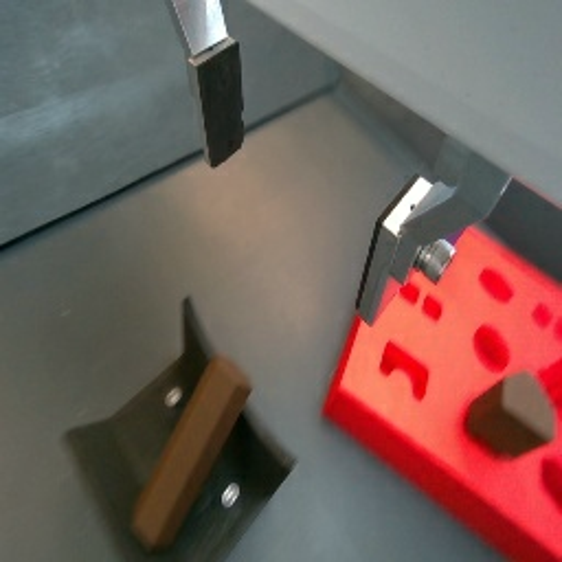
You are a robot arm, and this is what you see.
The thick dark brown block located at (516, 413) is how far from the camera, in centimeters?
Answer:
Roughly 24.4 cm
Is the fixture located at (124, 451) or is the peg located at (189, 457) the farther one from the camera?
Answer:
The fixture
Estimate the real-world distance between the red board located at (437, 396) and the thick dark brown block located at (516, 413). Use centimeters.
Answer:
Roughly 6.1 cm
please estimate depth for point (455, 490)
Use centimeters.
Answer:
Roughly 28.0 cm
